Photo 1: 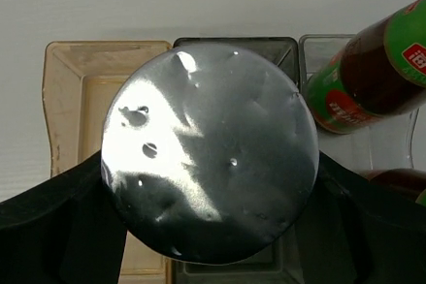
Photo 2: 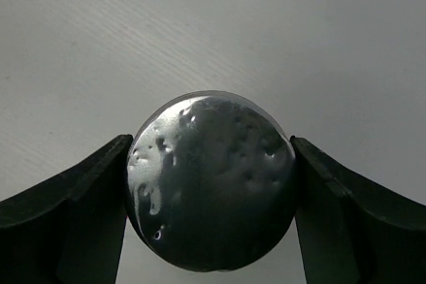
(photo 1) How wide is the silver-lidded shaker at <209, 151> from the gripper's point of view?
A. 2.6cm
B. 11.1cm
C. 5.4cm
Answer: C
